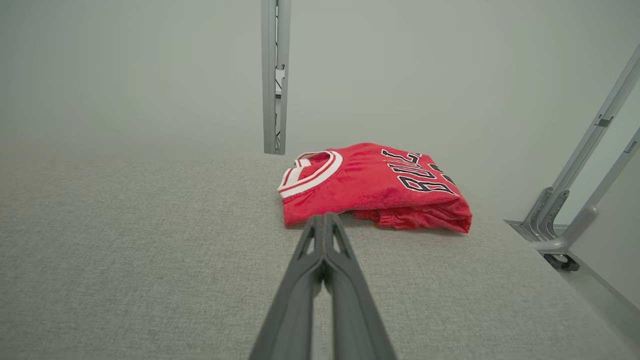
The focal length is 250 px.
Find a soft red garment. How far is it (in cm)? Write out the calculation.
Position in the image: (383, 181)
Endpoints: (281, 182), (457, 189)
Apparent size = √((457 − 281)² + (189 − 182)²) = 176 px
True size ≈ 22.2 cm
Distance = focal length × true size / apparent size = 250 × 22.2 / 176 = 31.5 cm
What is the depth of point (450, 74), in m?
0.70
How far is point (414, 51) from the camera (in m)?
0.67
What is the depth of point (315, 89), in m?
0.72
